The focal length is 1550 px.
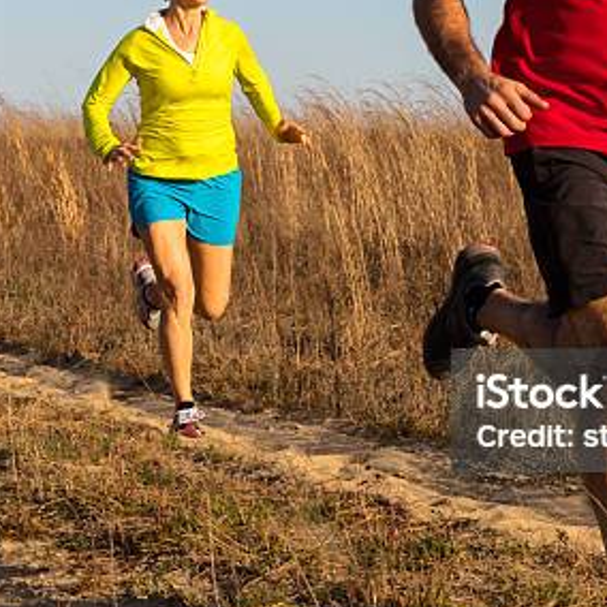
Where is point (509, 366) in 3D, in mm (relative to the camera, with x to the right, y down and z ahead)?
(959, 292, 7210)

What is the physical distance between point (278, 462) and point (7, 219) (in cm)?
730

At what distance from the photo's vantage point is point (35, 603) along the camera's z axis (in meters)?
4.48

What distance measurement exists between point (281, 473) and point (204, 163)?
55.9 inches

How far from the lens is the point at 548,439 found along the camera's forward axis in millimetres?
6134

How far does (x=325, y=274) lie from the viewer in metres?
9.08

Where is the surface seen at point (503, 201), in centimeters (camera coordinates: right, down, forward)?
(128, -65, 986)

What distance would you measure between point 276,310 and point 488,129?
5.48m

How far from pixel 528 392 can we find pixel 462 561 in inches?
86.4

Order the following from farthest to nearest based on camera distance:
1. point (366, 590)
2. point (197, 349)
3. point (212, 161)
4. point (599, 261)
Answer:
point (197, 349), point (212, 161), point (366, 590), point (599, 261)

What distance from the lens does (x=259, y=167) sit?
12.3 m

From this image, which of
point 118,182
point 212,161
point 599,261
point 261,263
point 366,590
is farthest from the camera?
point 118,182

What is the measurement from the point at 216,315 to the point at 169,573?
2.42 m

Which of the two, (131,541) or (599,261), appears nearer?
(599,261)

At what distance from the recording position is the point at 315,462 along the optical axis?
5.96m

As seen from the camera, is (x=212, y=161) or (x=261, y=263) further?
(x=261, y=263)

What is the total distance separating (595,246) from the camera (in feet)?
11.5

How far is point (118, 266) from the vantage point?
10339 mm

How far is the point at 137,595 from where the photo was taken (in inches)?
176

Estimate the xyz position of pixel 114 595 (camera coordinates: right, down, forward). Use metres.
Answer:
(-0.52, 0.81, 4.38)

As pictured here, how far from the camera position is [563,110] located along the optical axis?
3529 millimetres

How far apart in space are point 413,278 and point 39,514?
394cm

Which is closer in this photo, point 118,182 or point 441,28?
point 441,28
